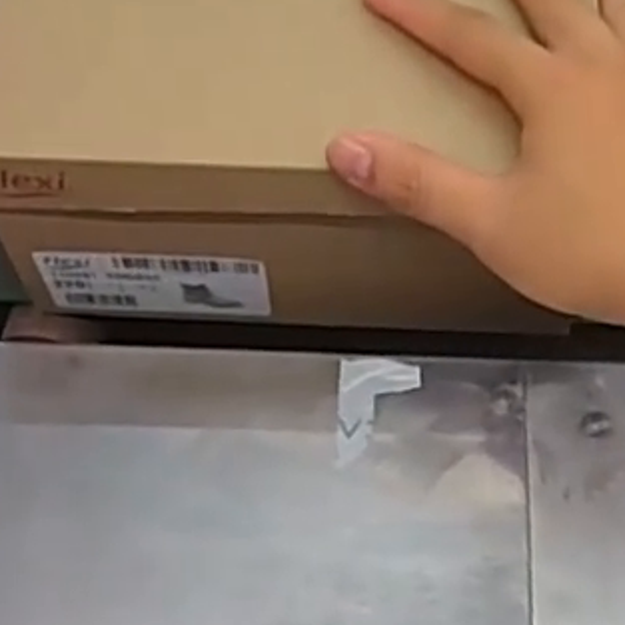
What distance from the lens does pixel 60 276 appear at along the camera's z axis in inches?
20.00

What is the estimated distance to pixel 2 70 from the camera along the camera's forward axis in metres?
0.44

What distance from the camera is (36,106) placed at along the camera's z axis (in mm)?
439

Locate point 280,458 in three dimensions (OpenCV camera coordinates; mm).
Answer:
(-13, 58, 462)

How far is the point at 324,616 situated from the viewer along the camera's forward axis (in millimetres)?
437

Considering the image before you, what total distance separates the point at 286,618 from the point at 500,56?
0.740 ft

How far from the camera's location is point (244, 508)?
454 millimetres

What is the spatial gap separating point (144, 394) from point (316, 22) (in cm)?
17.0

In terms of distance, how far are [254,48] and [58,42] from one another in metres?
0.08

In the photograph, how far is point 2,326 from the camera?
0.56 metres

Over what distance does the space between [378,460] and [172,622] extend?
0.10 m

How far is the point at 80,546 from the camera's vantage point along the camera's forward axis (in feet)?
1.50

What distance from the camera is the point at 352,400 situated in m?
0.47

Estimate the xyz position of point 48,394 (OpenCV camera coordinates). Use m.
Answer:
(-0.110, 0.033, 0.482)

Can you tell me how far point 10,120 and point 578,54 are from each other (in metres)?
0.21

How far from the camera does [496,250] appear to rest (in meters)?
0.40

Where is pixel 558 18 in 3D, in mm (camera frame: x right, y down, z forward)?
(96, -115, 432)

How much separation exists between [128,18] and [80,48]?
0.02 metres
